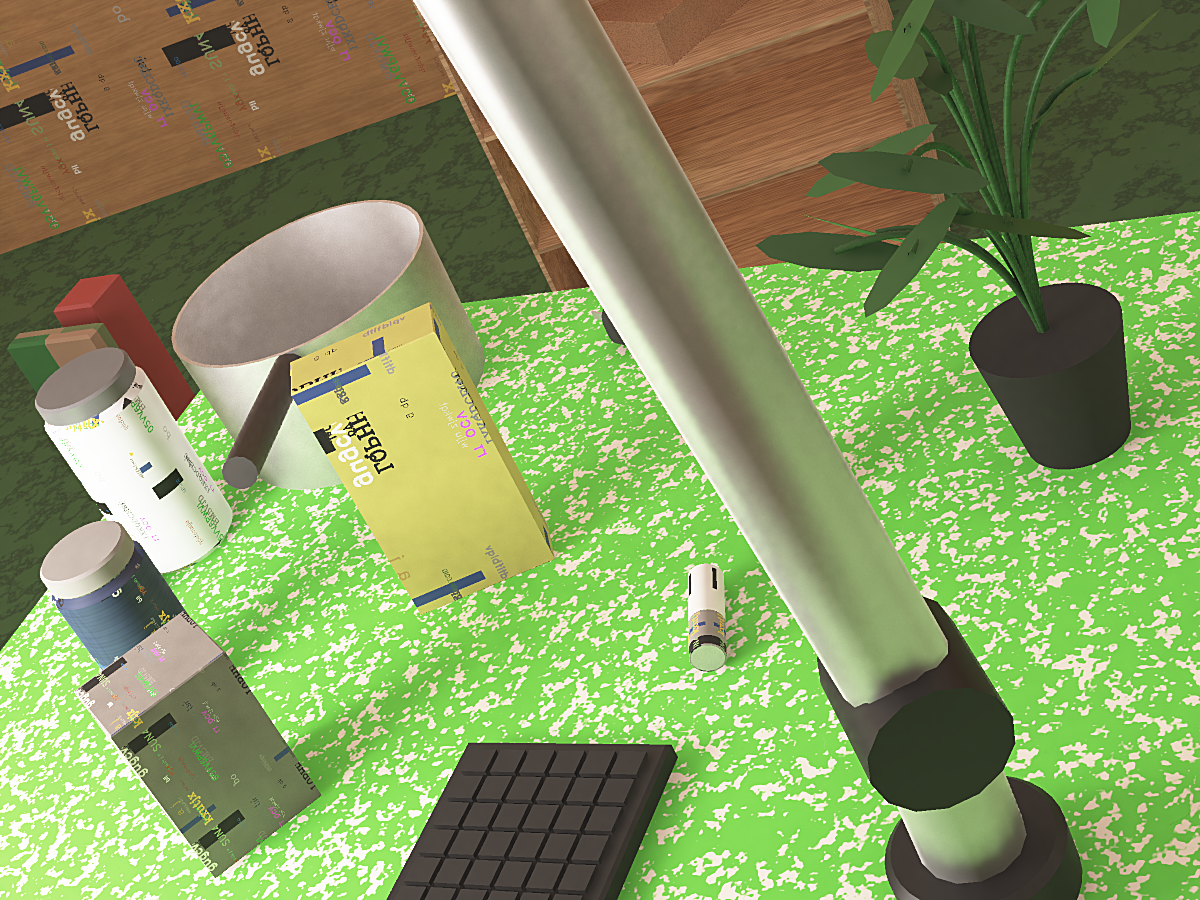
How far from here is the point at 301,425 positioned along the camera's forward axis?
139.3 cm

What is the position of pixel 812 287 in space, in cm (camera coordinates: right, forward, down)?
(14.7, 138.6, -11.2)

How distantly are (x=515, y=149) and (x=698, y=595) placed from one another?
1.649 ft

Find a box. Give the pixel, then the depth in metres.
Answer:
(199, 742), 1.105 metres

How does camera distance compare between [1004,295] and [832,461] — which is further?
[1004,295]

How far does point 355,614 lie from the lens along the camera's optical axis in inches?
50.79

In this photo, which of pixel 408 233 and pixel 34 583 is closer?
pixel 408 233

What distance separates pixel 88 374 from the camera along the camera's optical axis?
135.9 centimetres

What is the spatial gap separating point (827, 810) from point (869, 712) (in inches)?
7.57

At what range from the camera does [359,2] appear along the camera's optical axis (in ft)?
11.758

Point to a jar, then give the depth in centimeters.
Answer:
(134,457), 135.8 centimeters

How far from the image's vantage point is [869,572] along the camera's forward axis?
78.5 cm

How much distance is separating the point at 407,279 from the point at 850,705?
2.096 ft

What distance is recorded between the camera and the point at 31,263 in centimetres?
383.6

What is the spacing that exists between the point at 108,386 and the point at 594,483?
1.091ft

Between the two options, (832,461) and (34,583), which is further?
(34,583)

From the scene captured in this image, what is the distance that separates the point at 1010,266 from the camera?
1090 mm

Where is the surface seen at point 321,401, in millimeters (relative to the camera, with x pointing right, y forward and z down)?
(-163, 1169, -28)

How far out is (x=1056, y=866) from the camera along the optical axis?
34.47 inches
